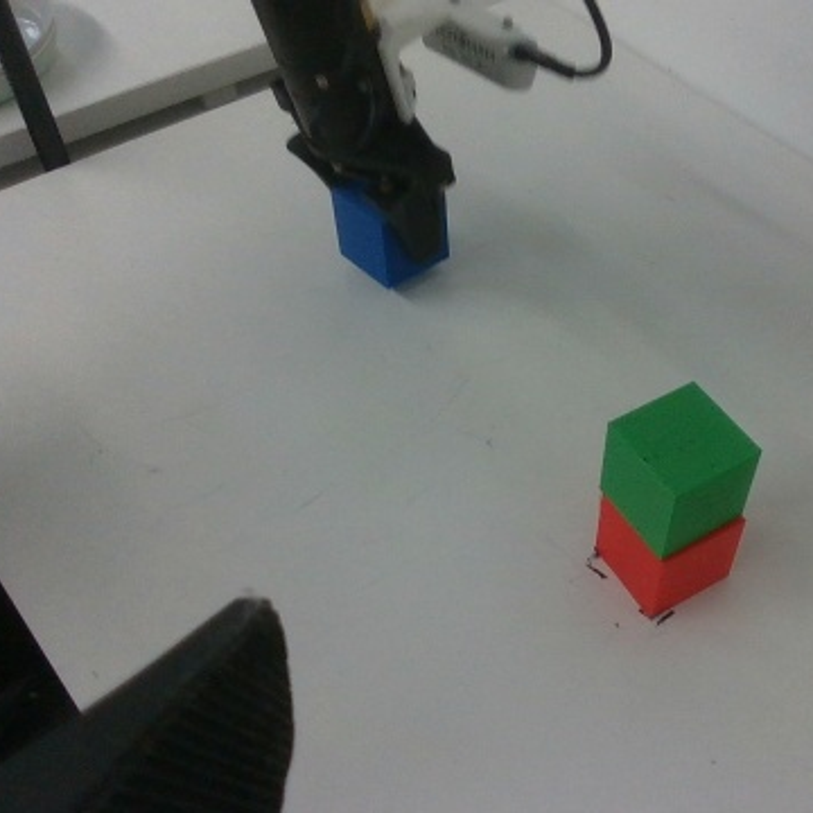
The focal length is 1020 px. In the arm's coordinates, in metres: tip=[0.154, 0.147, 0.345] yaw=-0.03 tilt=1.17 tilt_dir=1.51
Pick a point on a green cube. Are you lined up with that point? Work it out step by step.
Green cube: at (680, 464)
Spot straight below the gripper: below the picture
Error right in the picture ≈ 0.065 m
Error up in the picture ≈ 0.241 m
Picture right, in the arm's axes = (cos(yaw), sin(yaw)) = (cos(-0.03), sin(-0.03)) = (1.000, -0.030)
Picture up, in the arm's axes = (-sin(yaw), cos(yaw)) = (0.030, 1.000)
Move = error right × picture right + error up × picture up = 0.065 × (1.000, -0.030) + 0.241 × (0.030, 1.000) = (0.072, 0.239) m
New position = tip + move = (0.154, 0.147) + (0.072, 0.239) = (0.226, 0.386) m
Distance to move = √(0.072² + 0.239²) = 0.250 m
Lined up (within 0.02 m)? 0.250 ≥ 0.02, so no
